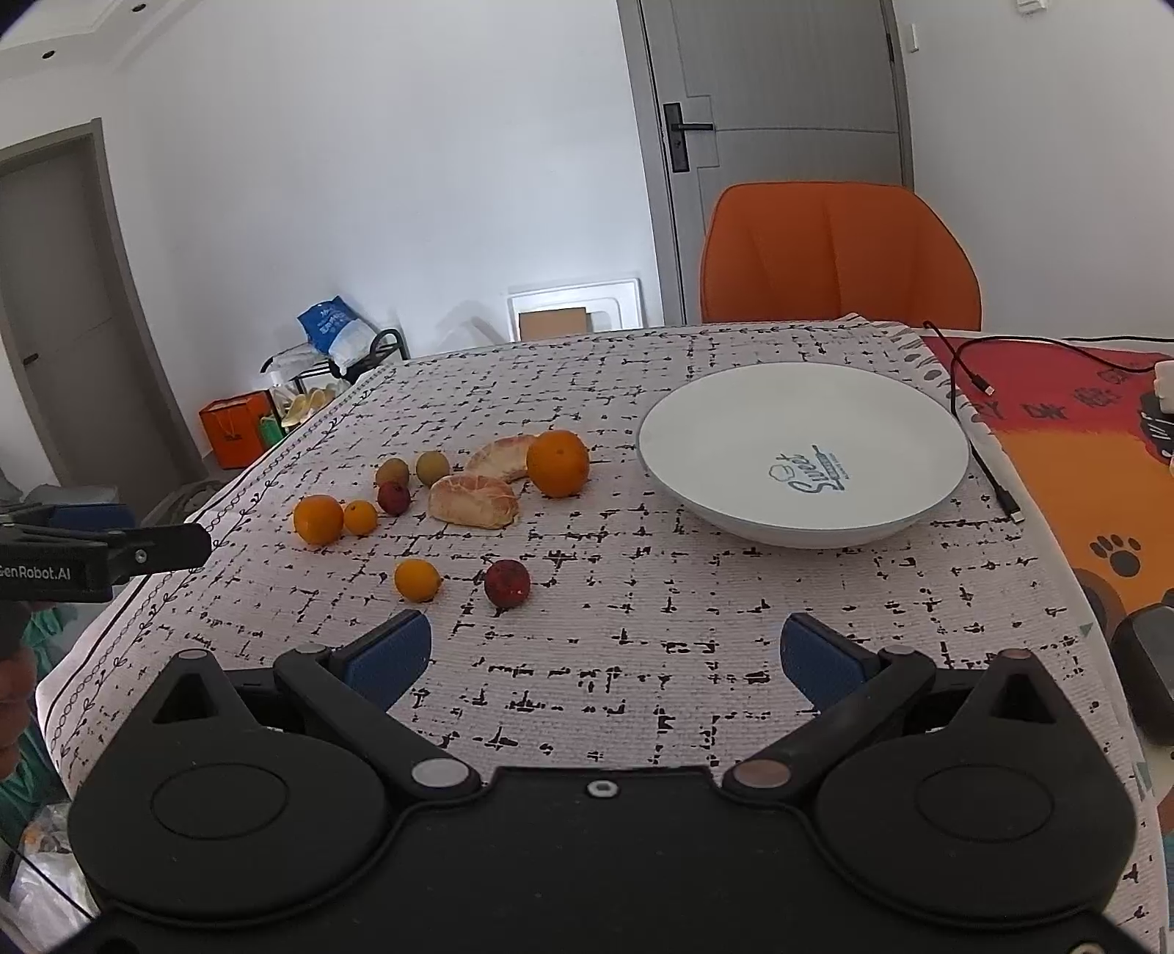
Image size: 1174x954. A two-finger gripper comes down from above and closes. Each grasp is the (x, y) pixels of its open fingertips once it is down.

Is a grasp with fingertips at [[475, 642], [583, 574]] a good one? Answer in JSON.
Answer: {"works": false, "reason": "misses"}

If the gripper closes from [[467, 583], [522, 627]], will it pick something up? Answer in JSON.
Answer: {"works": false, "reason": "slips"}

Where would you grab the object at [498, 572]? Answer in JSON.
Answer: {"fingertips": [[470, 605], [550, 578]]}

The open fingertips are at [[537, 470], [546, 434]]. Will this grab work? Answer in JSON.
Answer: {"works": false, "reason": "finger_hits_object"}

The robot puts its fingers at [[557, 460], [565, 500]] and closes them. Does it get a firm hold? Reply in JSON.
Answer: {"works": true}

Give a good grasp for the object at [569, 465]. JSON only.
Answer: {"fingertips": [[522, 496], [600, 462]]}

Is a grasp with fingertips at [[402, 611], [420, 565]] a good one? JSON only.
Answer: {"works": true}

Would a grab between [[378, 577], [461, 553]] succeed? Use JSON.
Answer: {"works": false, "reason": "misses"}

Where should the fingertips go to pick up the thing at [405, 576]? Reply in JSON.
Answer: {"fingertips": [[377, 598], [464, 574]]}

